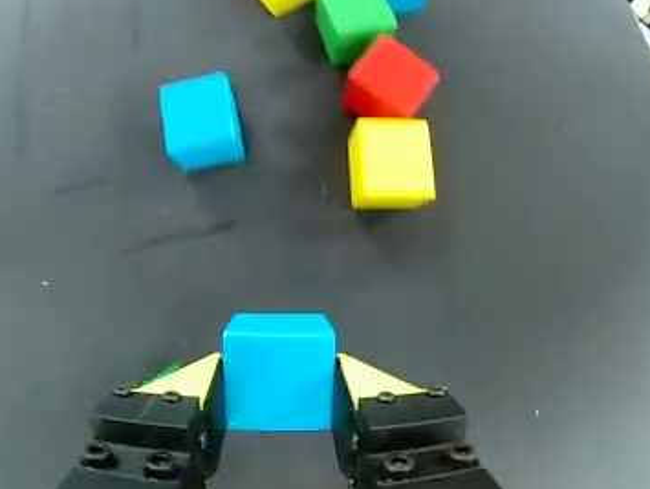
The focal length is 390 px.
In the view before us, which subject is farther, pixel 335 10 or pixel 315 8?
pixel 315 8

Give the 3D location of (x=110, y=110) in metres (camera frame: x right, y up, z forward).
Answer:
(-0.111, 0.069, 0.170)

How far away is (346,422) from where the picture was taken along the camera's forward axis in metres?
0.088

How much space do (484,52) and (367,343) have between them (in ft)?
0.556

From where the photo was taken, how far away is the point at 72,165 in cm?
16.8

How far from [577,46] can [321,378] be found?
0.840ft

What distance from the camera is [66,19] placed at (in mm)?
169

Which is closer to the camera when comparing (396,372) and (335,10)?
(335,10)

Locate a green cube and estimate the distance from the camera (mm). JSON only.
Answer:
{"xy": [352, 15], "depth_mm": 150}

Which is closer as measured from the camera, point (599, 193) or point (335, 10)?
point (335, 10)

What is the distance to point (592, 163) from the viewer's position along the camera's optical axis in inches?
7.45

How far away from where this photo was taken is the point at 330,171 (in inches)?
6.99

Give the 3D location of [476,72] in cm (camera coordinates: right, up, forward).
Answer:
(8.6, 9.2, 18.6)

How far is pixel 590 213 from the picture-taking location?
0.616 ft

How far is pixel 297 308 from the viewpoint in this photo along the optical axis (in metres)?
0.174

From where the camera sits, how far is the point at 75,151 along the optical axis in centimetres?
16.8

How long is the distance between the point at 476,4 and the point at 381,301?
0.599 feet

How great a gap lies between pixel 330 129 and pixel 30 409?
0.229 m
